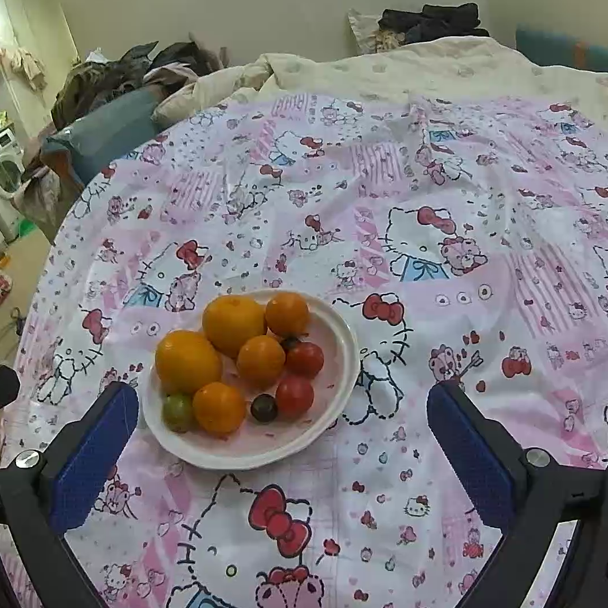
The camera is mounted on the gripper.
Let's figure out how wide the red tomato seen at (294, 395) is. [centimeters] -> roughly 3 centimeters
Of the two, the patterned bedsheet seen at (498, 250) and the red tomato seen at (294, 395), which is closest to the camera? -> the red tomato
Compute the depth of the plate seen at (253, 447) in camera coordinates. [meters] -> roughly 0.26 meters
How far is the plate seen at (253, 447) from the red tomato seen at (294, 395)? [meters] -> roughly 0.05 meters
